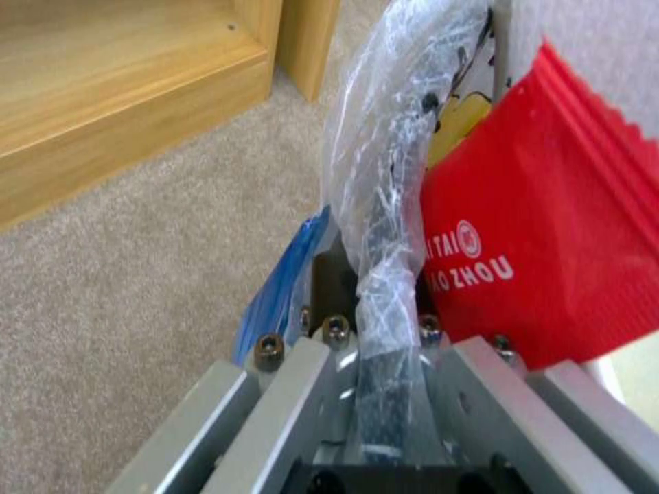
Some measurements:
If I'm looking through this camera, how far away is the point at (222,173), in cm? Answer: 58.5 centimeters.
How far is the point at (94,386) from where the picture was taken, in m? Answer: 0.398 meters.
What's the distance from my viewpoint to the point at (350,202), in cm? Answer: 11.5 centimeters.
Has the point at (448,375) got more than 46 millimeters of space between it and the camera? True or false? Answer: True.
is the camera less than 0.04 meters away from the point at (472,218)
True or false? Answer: False.
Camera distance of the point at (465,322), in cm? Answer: 10.9 centimeters.
